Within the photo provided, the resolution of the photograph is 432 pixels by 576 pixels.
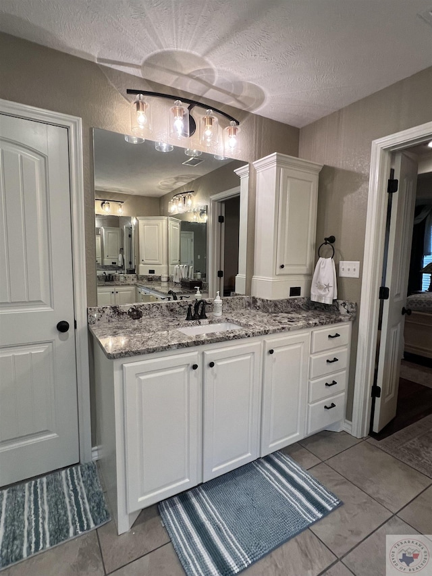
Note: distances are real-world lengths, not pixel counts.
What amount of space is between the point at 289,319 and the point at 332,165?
1295 mm

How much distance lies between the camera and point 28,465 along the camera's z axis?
1714 mm

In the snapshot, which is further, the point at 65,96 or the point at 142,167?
the point at 142,167

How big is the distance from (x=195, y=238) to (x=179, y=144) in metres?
0.66

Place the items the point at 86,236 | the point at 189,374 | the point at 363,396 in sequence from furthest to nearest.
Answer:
1. the point at 363,396
2. the point at 86,236
3. the point at 189,374

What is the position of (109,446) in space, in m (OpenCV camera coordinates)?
(-0.55, 0.82, 1.48)

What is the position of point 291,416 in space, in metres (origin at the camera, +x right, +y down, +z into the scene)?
(0.51, 0.87, 1.93)

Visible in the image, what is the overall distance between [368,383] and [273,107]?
86.3 inches

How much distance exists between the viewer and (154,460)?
1429 mm

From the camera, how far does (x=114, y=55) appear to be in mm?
1636

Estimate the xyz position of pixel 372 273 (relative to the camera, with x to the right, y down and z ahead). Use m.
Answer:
(1.12, -0.10, 2.04)

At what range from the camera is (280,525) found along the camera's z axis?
1455 mm

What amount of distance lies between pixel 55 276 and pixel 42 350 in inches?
17.5

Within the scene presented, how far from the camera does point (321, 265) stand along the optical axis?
227 cm

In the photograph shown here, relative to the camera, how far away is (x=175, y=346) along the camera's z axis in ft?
4.68

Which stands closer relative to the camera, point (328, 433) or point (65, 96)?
point (65, 96)

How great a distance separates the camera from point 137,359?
1343 millimetres

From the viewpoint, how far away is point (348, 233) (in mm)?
2188

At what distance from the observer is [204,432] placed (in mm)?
1568

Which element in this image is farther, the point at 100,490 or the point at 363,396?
the point at 363,396

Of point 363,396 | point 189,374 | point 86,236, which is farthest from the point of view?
point 363,396

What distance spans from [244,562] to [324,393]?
3.76 ft

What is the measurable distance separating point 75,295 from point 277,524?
168 cm
